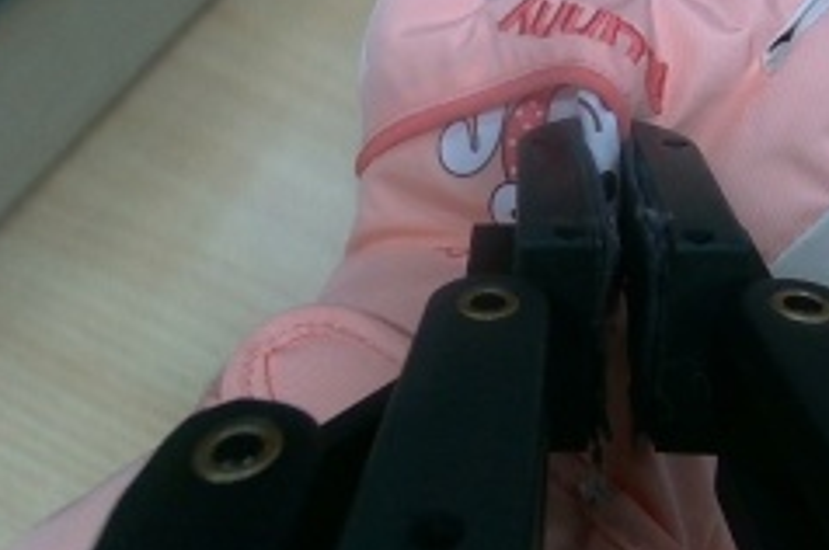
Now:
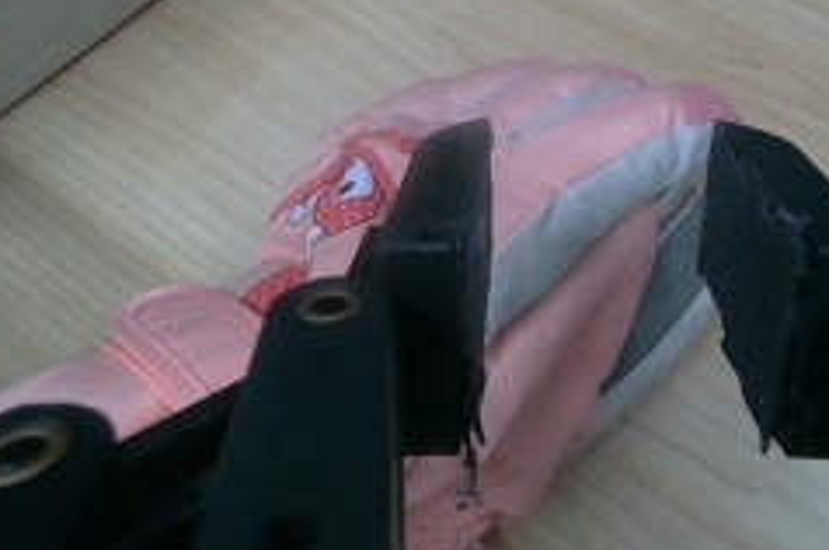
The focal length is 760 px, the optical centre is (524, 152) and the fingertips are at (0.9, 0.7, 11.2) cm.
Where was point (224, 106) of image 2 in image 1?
[223, 214]
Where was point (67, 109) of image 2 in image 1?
[40, 243]
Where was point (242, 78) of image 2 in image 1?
[236, 178]
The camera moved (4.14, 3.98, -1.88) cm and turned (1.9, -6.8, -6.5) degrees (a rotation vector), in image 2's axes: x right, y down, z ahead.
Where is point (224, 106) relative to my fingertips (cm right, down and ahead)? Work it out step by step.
Match in image 1: (223, 214)
Lens distortion: small
Corrected for the turn = (223, 214) rotated by (-1.9, 6.8, 6.5) degrees = (316, 208)
Shift in y = 208 - 106 = 102 px
Pixels from centre = 208 - 152 = 56 px
Depth = (focal length × move down - pixels from centre × move ahead) / shift = (760 × 3.98 - 56 × (-1.88)) / 102 = (3024.8 - (-105.28)) / 102 = 3130.08 / 102 = 30.7 cm
Right of the camera = (x - centre x) × depth / focal length = (224 - 524) × 30.7 / 760 = -12.1 cm
Down from the camera = (y - centre y) × depth / focal length = (106 - 152) × 30.7 / 760 = -1.9 cm
From the fingertips = (right, down, depth) - fingertips = (-12.1, -1.9, 30.7) - (0.9, 0.7, 11.2) = (-13.0, -2.6, 19.5) cm
Between the fingers? no
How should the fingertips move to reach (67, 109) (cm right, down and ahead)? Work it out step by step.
Match in image 1: (40, 243)
Lens distortion: small
Corrected for the turn = (40, 243) rotated by (-1.9, 6.8, 6.5) degrees = (149, 215)
Shift in y = 215 - 109 = 106 px
Pixels from centre = 215 - 152 = 63 px
Depth = (focal length × move down - pixels from centre × move ahead) / shift = (760 × 3.98 - 63 × (-1.88)) / 106 = (3024.8 - (-118.44)) / 106 = 3143.24 / 106 = 29.7 cm
Right of the camera ≈ -18.1 cm
Down from the camera ≈ -1.7 cm
From the fingertips = (right, down, depth) - fingertips = (-18.1, -1.7, 29.7) - (0.9, 0.7, 11.2) = (-19.0, -2.4, 18.5) cm
Between the fingers? no
